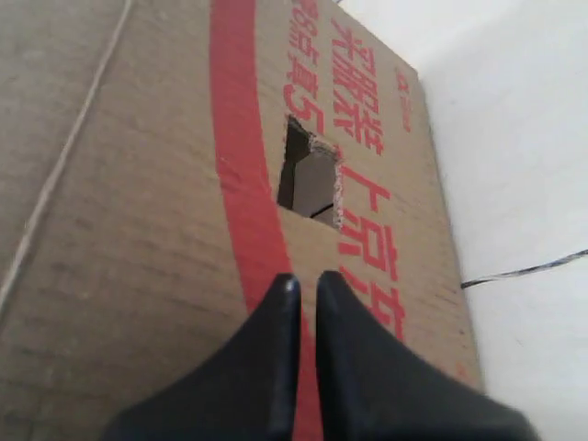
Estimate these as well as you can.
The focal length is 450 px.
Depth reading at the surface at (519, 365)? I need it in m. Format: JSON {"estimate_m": 0.190}
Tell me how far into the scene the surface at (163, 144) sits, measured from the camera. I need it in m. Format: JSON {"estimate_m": 0.139}
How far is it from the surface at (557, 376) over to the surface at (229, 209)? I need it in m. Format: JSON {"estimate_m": 0.143}
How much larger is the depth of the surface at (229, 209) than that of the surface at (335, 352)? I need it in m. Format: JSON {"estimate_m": 0.061}
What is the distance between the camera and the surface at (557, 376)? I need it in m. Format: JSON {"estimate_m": 0.178}
